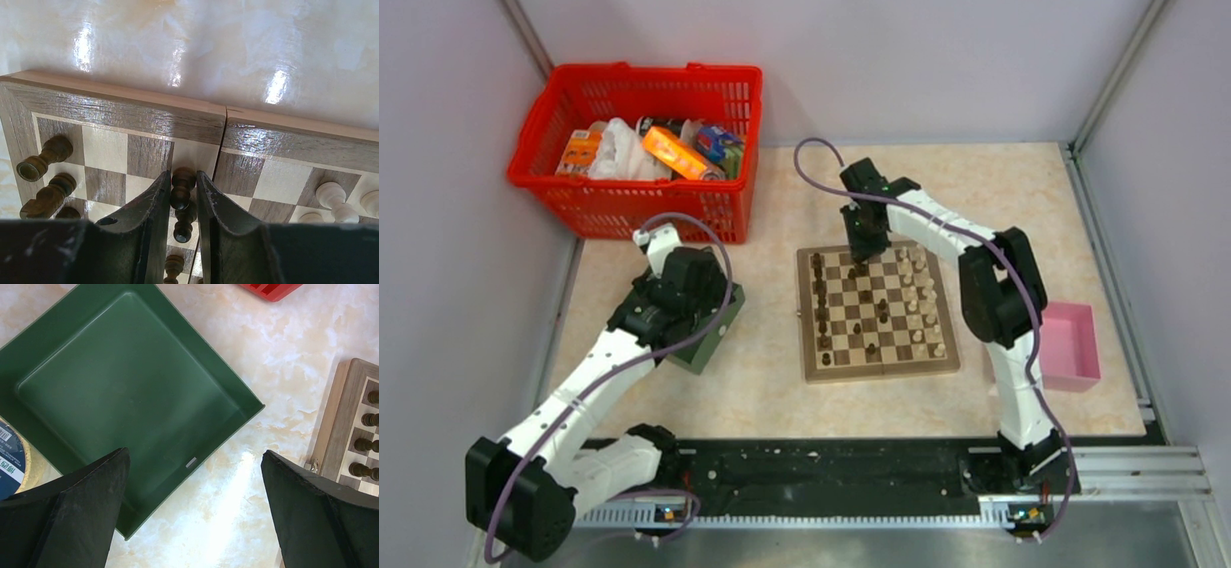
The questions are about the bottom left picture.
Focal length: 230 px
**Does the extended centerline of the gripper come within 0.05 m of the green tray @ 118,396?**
No

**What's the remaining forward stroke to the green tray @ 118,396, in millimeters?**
116 mm

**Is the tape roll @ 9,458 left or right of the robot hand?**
Left

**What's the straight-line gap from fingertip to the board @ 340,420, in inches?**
8.9 in

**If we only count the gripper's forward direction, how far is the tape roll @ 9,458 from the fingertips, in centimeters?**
3.3 cm

